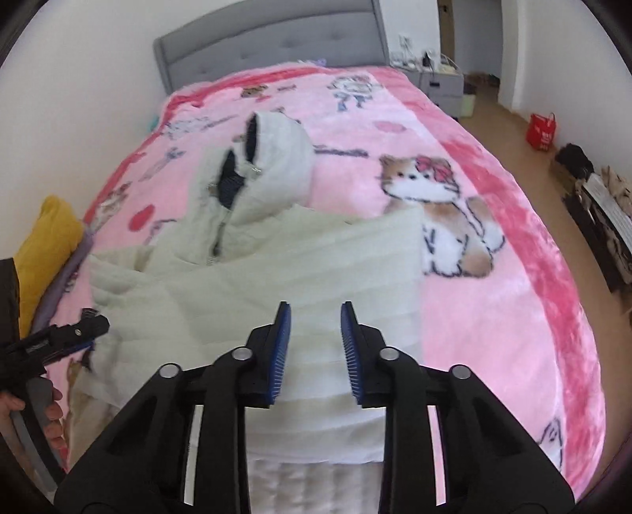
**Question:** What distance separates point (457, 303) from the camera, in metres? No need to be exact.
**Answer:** 0.24 metres

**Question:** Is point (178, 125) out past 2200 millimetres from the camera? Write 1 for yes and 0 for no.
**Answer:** 0

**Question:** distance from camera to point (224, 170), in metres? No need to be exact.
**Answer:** 0.39 metres

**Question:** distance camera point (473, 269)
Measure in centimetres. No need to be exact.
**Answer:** 26 centimetres

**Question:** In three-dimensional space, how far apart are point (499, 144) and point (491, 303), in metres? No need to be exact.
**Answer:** 1.64 metres

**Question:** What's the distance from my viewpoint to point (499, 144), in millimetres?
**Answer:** 1186 millimetres

